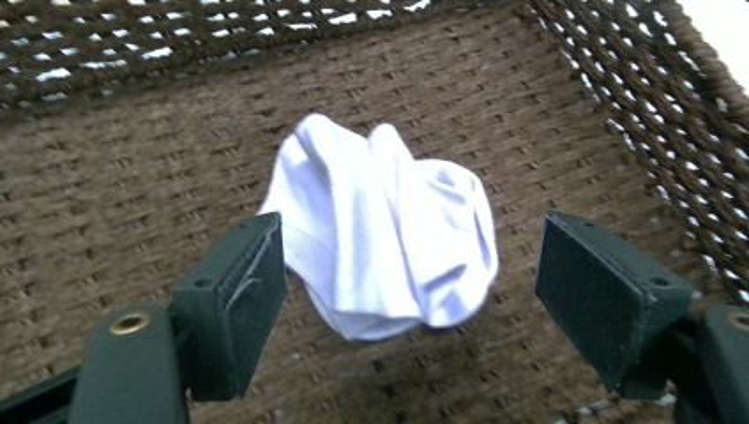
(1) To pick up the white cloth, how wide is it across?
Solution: 4.5 inches
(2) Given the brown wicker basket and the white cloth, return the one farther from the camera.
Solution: The brown wicker basket, I'd say.
